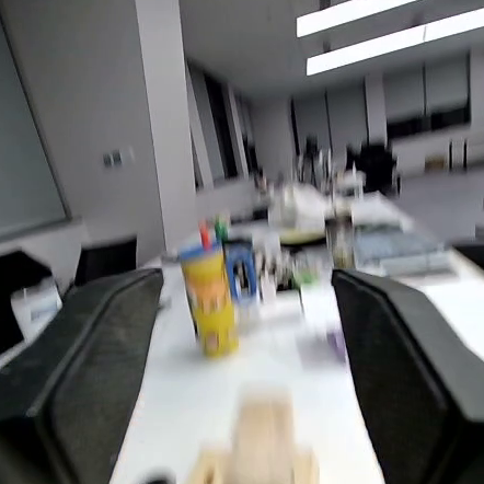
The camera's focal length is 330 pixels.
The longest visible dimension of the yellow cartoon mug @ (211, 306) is 21 cm.
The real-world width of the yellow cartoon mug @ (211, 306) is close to 8 cm.
